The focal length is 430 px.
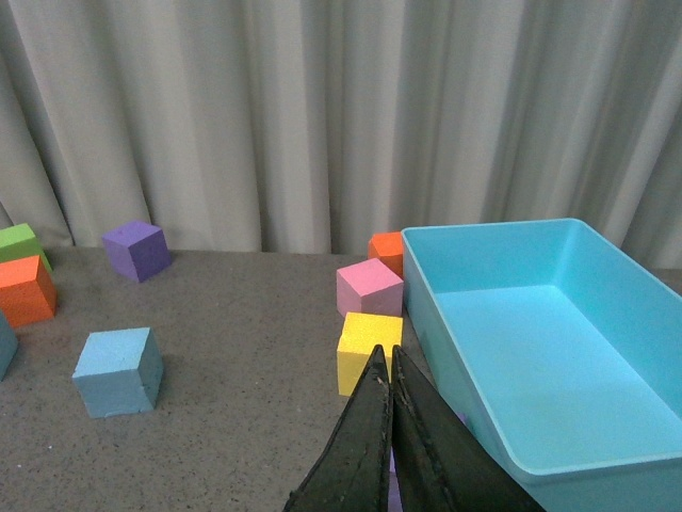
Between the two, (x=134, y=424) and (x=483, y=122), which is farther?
(x=483, y=122)

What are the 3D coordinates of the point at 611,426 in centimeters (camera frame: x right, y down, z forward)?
(25.3, 15.5, 39.4)

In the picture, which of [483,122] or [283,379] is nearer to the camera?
[283,379]

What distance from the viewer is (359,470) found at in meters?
0.064

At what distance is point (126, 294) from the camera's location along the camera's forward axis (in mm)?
577

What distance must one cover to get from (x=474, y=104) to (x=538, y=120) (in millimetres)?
114

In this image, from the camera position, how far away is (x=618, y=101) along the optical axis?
0.577 m

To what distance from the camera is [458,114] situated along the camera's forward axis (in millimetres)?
599

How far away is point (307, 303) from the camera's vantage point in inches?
22.00

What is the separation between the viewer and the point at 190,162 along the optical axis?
60.4 cm

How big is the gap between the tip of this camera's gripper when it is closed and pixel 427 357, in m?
0.374

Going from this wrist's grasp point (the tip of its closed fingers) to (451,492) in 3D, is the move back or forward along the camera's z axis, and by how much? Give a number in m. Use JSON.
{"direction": "back", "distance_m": 0.041}

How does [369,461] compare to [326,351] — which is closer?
[369,461]

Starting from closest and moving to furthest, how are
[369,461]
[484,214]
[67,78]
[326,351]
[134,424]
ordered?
[369,461] → [134,424] → [326,351] → [67,78] → [484,214]

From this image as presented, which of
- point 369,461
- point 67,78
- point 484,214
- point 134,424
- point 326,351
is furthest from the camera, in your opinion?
point 484,214

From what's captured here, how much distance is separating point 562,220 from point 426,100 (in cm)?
24.9

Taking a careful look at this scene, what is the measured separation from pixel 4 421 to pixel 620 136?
81.8cm

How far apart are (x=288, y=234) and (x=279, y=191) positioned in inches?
2.79

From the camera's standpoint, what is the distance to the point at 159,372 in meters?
0.442

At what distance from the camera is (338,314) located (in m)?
0.541

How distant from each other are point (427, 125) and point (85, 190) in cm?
51.1

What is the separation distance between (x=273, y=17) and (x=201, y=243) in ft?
1.142

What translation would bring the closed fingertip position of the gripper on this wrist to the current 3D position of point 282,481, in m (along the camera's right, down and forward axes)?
(-0.057, 0.161, 0.252)

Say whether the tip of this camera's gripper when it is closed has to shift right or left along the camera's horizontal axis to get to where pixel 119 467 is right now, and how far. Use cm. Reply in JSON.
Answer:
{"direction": "left", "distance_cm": 20.0}

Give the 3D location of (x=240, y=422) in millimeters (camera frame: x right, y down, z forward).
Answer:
(-96, 154, 402)

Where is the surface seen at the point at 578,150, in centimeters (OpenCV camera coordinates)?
(32.5, -15.2, 57.9)

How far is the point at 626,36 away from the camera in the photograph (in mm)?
516
